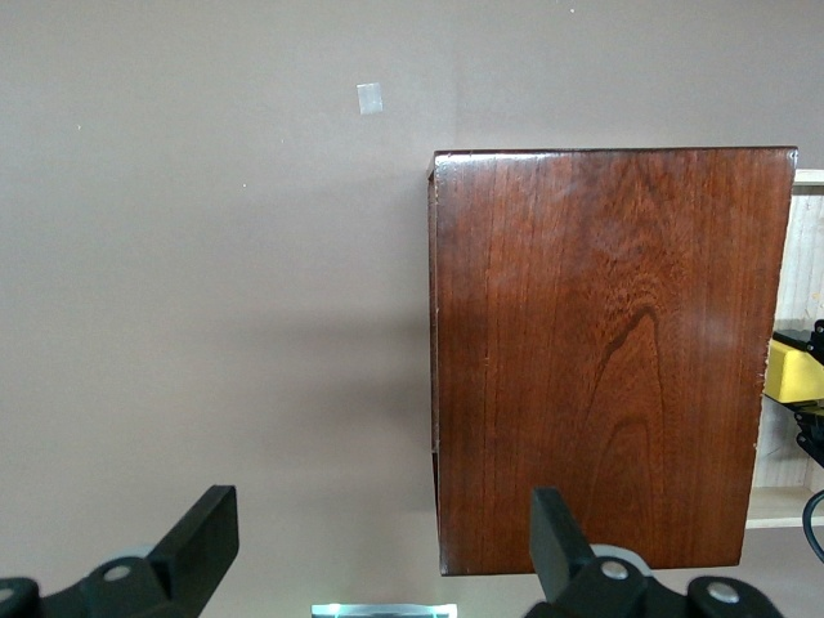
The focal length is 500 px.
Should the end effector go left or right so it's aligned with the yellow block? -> Right
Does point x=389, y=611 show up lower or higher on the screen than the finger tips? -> Lower
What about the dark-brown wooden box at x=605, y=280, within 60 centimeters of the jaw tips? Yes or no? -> Yes
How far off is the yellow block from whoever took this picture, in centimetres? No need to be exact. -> 43 centimeters
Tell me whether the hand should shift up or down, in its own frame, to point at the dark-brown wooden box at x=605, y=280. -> Up
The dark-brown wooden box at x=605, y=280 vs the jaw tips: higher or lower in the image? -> Higher
